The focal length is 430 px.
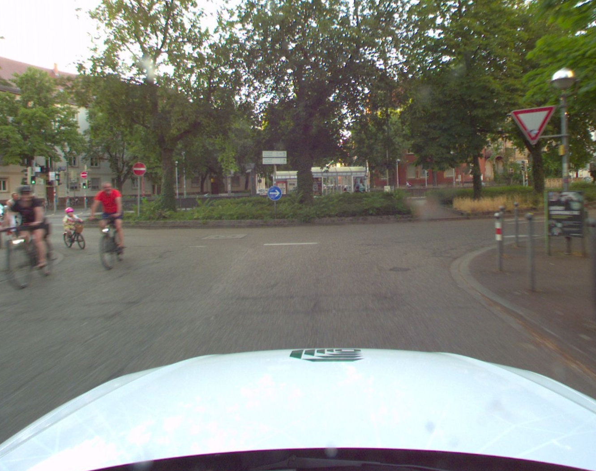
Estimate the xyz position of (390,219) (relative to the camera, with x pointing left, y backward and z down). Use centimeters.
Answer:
(-378, -1752, -65)

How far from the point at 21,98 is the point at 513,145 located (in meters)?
48.2

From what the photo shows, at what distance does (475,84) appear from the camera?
18.1 m

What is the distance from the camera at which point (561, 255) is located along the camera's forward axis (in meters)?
8.19

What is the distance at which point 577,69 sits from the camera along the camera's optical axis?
8.63m

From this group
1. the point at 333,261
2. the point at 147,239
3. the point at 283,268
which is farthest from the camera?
the point at 147,239

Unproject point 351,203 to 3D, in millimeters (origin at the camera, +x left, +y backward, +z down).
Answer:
(-2552, -20432, -1534)

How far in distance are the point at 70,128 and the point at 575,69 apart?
50045 millimetres

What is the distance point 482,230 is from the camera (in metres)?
12.9

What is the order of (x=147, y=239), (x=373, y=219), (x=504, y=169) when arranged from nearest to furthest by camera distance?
(x=147, y=239)
(x=373, y=219)
(x=504, y=169)

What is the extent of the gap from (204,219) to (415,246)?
1093cm

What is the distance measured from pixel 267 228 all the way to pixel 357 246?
6.97 meters

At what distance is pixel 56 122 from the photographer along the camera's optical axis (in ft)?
159

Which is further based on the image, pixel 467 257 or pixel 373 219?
pixel 373 219

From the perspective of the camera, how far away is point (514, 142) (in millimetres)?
29995

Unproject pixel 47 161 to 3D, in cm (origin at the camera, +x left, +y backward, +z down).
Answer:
(3075, -5438, -912)

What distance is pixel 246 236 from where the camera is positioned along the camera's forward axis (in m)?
13.8

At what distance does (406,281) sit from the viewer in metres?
6.64

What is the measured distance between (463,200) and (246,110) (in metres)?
10.9

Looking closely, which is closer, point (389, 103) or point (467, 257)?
point (467, 257)

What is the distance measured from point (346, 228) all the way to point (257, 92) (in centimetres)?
810

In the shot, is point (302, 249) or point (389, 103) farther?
point (389, 103)

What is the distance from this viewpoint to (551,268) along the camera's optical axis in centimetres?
704
